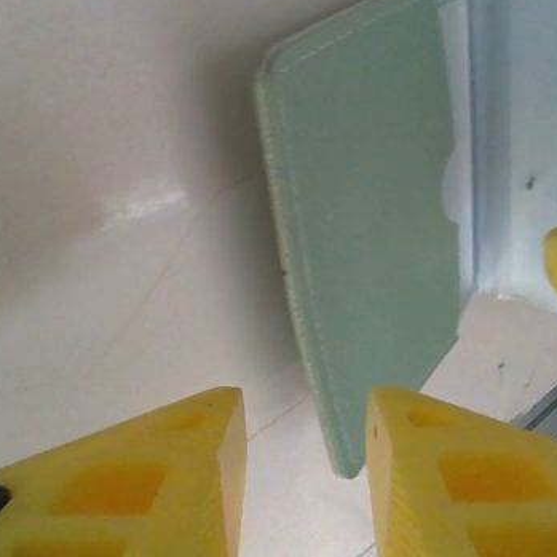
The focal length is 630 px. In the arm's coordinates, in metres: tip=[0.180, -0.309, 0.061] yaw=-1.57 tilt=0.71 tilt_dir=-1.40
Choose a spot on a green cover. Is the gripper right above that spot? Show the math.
Green cover: pixel (353, 102)
Spot straight below the gripper: (157, 301)
Gap right in the picture ≈ 0.048 m
Gap up in the picture ≈ 0.035 m
Picture right, in the arm's axes = (cos(yaw), sin(yaw)) = (cos(-1.57), sin(-1.57)) = (0.001, -1.000)
Picture up, in the arm's axes = (-sin(yaw), cos(yaw)) = (1.000, 0.001)
Move = gap right * picture right + gap up * picture up = 0.048 * (0.001, -1.000) + 0.035 * (1.000, 0.001) = (0.035, -0.048) m
Target = tip + move = (0.180, -0.309) + (0.035, -0.048) = (0.215, -0.357) m
Length of the move = sqrt(0.035^2 + (-0.048)^2) = 0.059 m
Lined up (within 0.02 m)? 0.059 >= 0.02, so no
